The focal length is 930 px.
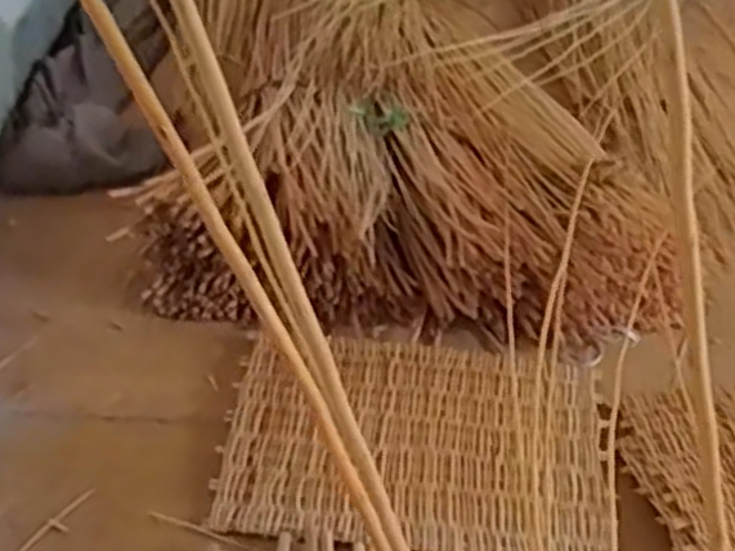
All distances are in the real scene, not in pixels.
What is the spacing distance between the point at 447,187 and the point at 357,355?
0.981 ft

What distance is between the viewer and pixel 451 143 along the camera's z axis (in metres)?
1.593

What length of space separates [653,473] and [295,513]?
48.2cm

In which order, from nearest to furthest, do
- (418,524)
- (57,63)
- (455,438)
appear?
(418,524)
(455,438)
(57,63)

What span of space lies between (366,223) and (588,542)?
548 mm

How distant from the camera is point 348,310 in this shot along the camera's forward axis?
1458 millimetres

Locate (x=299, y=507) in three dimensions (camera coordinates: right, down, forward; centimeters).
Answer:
(-8.7, 29.7, 115.8)

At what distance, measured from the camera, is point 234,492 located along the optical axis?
3.846ft

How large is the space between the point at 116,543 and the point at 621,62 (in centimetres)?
147.0

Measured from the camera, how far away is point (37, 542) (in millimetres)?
1093

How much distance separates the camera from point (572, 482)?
121.1 cm

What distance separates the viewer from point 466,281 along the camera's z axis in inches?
54.16

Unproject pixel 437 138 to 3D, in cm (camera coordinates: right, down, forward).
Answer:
(11.8, -22.6, 159.5)

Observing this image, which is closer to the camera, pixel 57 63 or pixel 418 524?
pixel 418 524

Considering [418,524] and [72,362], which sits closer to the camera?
[418,524]

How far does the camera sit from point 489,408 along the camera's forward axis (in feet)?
4.259

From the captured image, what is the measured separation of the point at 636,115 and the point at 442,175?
1.914 feet

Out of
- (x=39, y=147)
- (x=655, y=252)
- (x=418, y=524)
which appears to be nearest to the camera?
(x=418, y=524)

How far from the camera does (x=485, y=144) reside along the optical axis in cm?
158.5

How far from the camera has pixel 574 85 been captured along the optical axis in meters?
1.988

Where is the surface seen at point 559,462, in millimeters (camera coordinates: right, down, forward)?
(261, 255, 1229)

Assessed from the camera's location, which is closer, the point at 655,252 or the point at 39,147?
the point at 655,252

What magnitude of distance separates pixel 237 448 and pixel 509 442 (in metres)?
0.370
